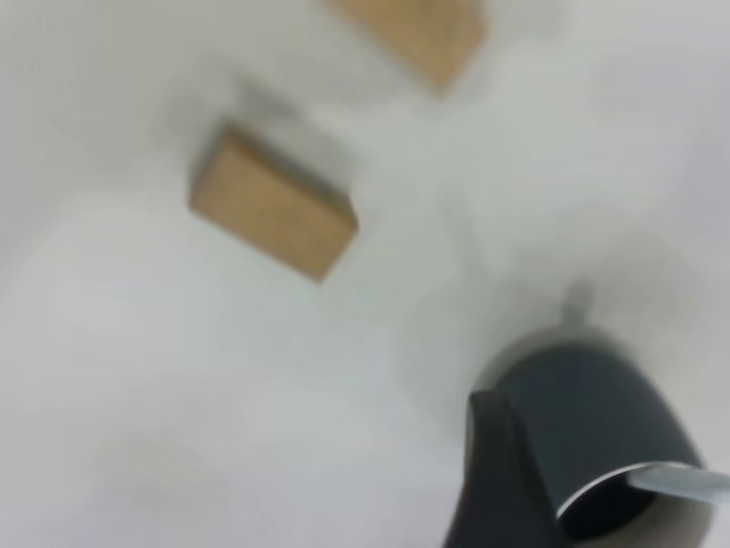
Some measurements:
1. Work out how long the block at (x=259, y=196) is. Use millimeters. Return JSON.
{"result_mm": 62}
